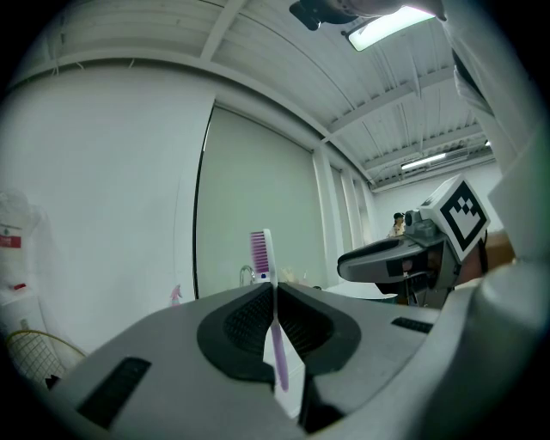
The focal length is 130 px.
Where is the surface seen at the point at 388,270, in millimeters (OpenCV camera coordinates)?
(120, 55, 108)

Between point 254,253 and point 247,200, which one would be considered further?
point 247,200

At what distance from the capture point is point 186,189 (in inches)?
26.89

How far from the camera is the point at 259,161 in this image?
1.309m

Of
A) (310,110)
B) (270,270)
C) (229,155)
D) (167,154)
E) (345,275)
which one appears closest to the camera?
(270,270)

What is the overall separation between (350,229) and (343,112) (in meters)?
2.166

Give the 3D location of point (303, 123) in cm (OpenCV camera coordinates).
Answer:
(43.2, -148.6, 171.4)

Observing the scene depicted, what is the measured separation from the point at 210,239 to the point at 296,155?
160.7 centimetres

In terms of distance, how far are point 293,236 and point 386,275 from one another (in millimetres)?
1316

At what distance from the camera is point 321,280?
5.339 feet

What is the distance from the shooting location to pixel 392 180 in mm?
3576

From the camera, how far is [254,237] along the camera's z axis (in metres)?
0.105

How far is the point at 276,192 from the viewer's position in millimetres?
1376

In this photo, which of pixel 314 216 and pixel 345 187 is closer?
pixel 314 216

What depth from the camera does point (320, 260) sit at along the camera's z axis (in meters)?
1.678

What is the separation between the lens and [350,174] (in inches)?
102.53

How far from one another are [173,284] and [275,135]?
74.51 inches
